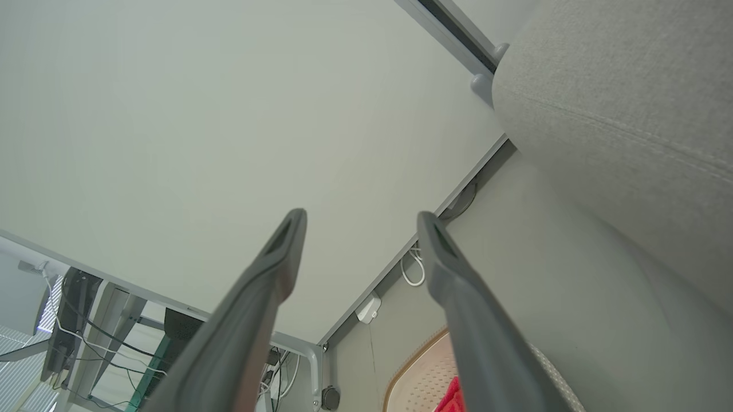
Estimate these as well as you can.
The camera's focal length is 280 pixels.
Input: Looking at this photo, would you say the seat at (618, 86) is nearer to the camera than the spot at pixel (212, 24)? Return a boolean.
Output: true
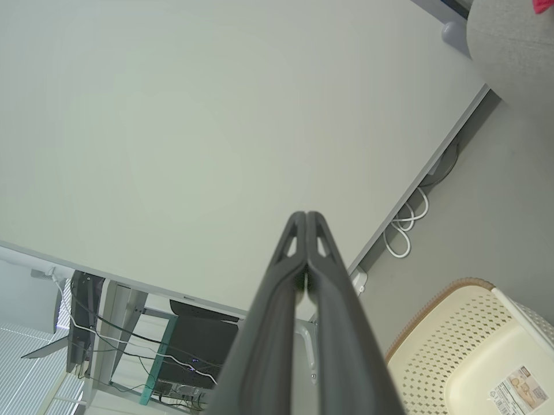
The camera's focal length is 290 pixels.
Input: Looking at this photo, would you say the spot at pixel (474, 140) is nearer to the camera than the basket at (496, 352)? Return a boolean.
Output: false
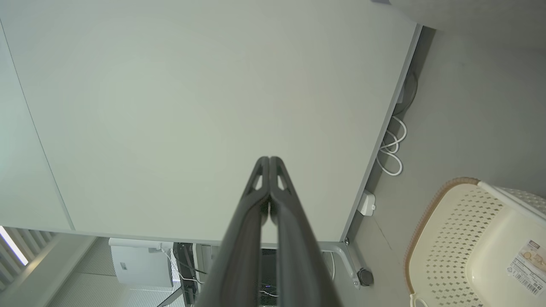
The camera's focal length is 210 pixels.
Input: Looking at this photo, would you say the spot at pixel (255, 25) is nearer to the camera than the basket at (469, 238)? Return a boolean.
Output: false
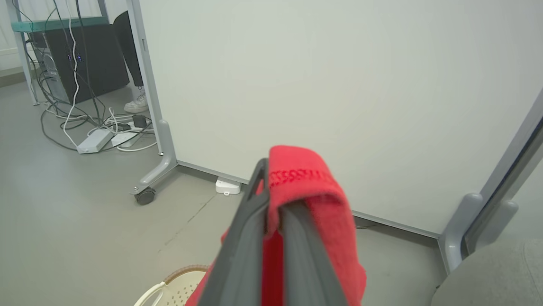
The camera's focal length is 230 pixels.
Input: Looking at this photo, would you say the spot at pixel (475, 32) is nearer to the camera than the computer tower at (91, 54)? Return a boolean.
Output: true
